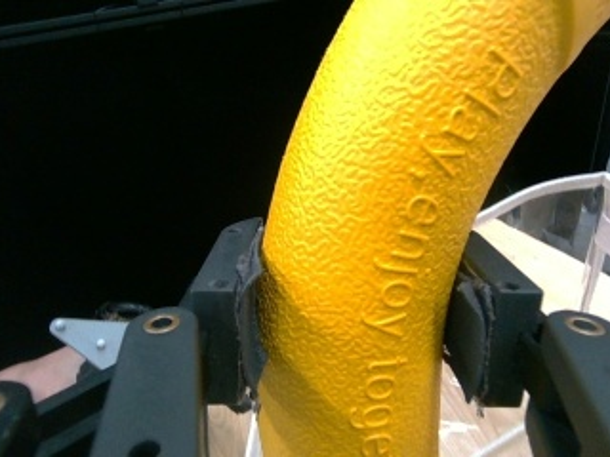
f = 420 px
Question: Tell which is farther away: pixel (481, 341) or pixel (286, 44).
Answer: Pixel (286, 44), by depth.

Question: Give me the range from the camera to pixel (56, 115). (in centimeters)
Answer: Looks like 98.7 cm.

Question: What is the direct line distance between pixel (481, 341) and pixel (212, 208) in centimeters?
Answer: Around 117.6 cm.

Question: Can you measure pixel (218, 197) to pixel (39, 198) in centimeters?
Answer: Around 45.0 cm.

